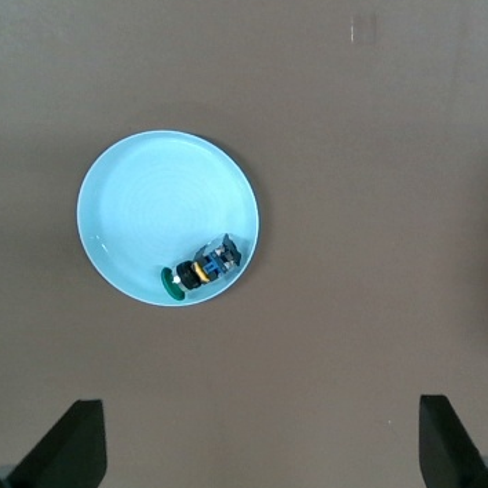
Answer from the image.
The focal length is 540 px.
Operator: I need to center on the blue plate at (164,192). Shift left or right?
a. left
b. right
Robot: a
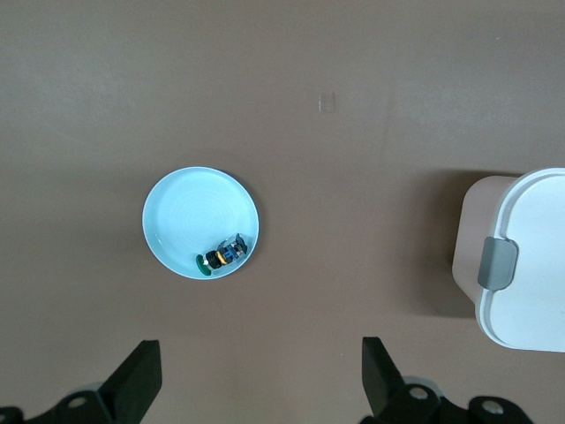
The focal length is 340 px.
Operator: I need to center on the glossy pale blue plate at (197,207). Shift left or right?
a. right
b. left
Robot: b
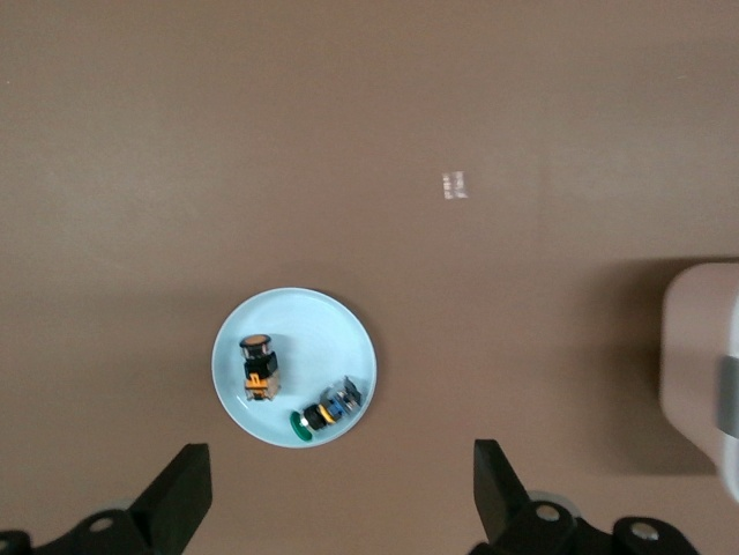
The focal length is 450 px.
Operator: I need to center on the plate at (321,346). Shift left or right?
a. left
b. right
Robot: a
